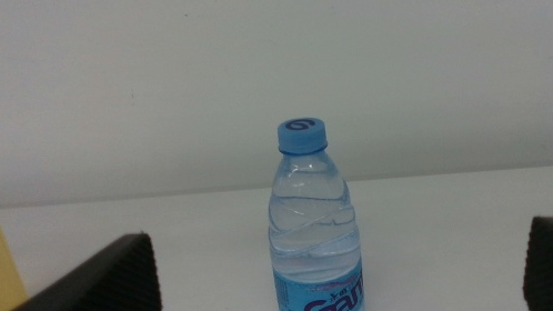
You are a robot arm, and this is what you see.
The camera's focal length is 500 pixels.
The bottle at (315, 250), left or right of the fingertips, and how much in inches?
left: 0.4 inches
After a 3 inches push forward along its pointing axis, is the end effector still shy of the bottle at (315, 250)?
yep
